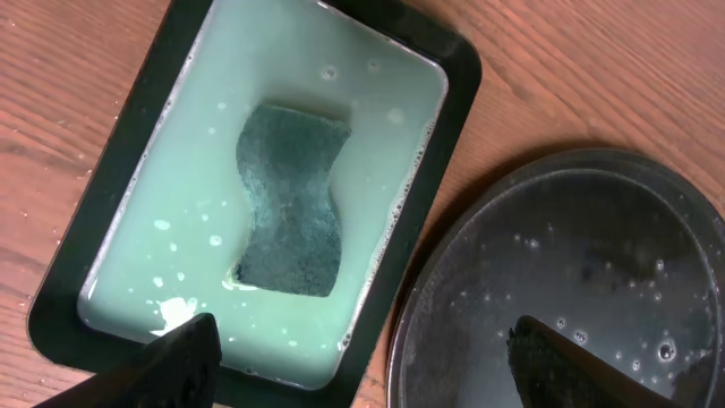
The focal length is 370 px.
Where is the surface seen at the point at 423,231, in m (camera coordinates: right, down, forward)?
(0.044, 0.021, 0.284)

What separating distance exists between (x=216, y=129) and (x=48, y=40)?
0.109 metres

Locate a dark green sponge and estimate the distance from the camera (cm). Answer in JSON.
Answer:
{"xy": [289, 197], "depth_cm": 22.8}

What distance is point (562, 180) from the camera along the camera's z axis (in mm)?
306

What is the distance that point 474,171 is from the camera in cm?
29.2

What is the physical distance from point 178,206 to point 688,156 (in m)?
0.443

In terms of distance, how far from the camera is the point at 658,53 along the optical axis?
332mm

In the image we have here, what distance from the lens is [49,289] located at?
8.15 inches

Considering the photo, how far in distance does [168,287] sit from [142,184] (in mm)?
68

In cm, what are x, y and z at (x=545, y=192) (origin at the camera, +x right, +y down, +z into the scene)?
(14.9, -1.0, 30.3)

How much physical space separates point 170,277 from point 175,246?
2.0cm

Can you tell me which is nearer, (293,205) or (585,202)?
(293,205)

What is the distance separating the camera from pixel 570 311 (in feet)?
1.040

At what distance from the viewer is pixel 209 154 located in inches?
9.46

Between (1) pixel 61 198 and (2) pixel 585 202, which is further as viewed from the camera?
(2) pixel 585 202

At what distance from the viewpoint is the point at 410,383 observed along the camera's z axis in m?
0.282

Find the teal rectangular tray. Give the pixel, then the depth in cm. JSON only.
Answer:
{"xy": [452, 92], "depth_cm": 27.4}

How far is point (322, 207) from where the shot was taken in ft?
0.776

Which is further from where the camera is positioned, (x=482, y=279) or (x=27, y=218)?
(x=482, y=279)
